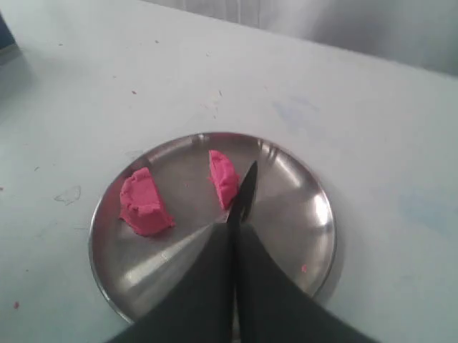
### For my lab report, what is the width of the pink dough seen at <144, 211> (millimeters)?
47 millimeters

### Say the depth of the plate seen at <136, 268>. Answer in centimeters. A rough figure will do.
35 centimeters

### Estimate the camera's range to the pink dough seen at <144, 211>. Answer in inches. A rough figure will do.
15 inches

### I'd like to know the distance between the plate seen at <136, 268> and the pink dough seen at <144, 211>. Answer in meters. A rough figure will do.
0.06 meters

